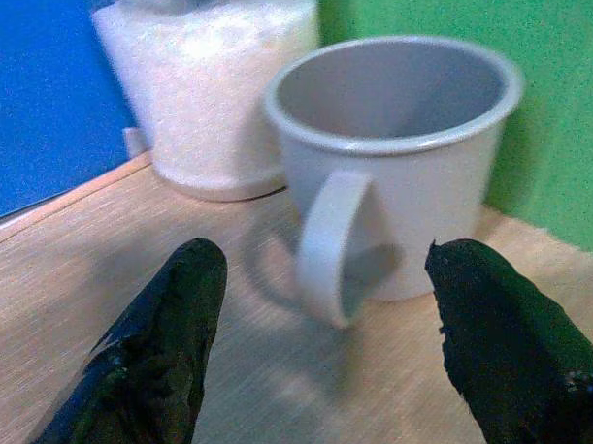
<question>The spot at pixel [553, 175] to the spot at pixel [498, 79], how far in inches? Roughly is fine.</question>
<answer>Around 2in, point to point.</answer>
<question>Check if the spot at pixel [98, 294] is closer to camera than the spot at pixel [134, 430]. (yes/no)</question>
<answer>no</answer>
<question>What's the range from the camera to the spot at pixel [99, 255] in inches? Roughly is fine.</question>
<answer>8in or so.</answer>
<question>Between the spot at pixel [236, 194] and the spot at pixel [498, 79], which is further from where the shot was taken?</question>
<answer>Probably the spot at pixel [236, 194].</answer>
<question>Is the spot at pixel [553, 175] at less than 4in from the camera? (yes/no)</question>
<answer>no</answer>
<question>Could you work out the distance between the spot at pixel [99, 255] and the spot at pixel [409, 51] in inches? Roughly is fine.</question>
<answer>Looks like 7in.</answer>
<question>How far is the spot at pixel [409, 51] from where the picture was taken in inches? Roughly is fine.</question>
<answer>Its depth is about 6in.</answer>
